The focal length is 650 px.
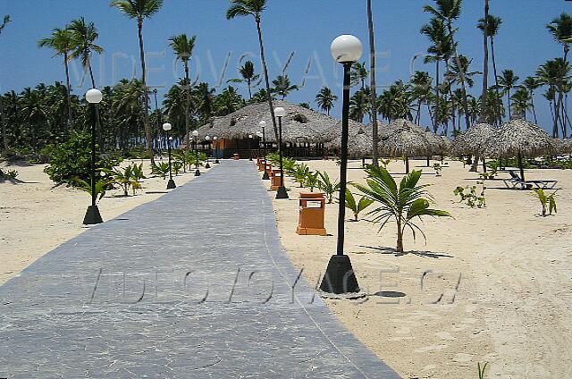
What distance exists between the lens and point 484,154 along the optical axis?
28.4 metres

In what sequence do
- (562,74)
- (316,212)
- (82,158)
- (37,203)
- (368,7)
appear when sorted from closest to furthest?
(316,212)
(37,203)
(82,158)
(368,7)
(562,74)

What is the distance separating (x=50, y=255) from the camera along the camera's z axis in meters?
8.86

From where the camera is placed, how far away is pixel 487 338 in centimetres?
532

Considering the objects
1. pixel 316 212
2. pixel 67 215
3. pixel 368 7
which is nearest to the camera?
pixel 316 212

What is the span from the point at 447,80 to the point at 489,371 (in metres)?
76.5

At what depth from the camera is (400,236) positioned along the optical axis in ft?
31.8

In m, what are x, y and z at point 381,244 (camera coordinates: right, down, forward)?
(1.56, 0.90, 10.70)

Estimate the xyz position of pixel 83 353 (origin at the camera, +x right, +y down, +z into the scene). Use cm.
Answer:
(-143, 116, 462)

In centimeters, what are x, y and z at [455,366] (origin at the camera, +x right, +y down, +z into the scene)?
(120, 125, 462)

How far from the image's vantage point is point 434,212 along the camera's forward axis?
9383 mm

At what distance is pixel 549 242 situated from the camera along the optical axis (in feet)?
35.7

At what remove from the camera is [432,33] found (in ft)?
191

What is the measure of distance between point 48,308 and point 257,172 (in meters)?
30.0

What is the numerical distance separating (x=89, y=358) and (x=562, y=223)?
11247 mm

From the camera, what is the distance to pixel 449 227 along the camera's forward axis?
43.6 ft

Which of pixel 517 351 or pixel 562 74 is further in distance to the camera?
pixel 562 74

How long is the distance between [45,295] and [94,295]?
0.48 m

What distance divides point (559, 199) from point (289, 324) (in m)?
16.3

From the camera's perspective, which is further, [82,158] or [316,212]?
[82,158]

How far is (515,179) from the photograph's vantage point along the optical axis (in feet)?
80.2

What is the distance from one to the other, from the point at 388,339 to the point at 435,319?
80cm

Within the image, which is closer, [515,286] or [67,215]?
[515,286]
